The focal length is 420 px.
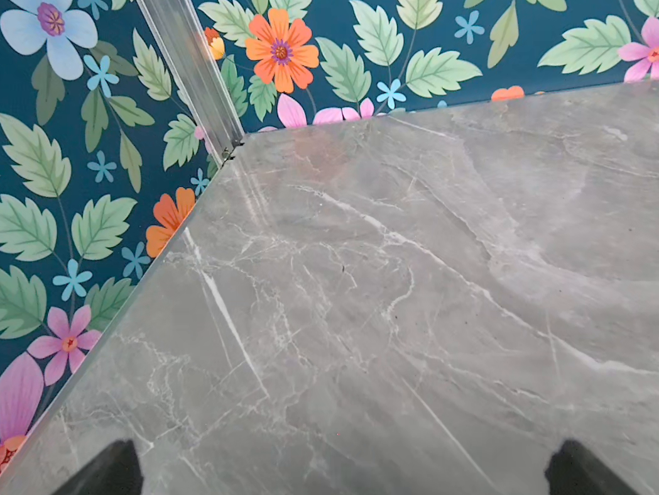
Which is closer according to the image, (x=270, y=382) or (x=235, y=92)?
(x=270, y=382)

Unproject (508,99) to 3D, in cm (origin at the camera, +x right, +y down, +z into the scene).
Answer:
(19.4, -15.0, 44.0)

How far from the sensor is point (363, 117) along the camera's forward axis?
459 millimetres

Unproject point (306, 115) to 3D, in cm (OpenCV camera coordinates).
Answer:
(-2.8, -15.5, 52.1)

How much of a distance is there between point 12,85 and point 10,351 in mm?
197

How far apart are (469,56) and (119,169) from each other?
37.6 cm

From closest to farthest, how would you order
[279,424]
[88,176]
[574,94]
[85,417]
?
[279,424], [85,417], [574,94], [88,176]

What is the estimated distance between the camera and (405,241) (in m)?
0.307

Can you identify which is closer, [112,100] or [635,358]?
[635,358]

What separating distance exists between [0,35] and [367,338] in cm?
35.6

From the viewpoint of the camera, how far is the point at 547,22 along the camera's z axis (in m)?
0.387

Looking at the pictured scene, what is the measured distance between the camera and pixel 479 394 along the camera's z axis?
0.700 feet

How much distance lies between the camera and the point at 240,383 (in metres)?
0.262

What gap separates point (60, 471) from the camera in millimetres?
256

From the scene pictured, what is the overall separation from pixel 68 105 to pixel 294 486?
360mm

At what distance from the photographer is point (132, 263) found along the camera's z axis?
44.8 centimetres

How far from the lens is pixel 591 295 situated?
0.759ft

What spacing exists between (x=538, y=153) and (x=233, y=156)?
0.340 metres

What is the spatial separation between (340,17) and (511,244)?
0.299 metres

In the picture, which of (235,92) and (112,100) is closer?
(112,100)

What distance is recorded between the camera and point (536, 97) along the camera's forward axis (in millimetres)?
389

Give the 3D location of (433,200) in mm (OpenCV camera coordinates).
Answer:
(82, -35, 329)

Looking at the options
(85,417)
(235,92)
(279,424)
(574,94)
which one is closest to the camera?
(279,424)
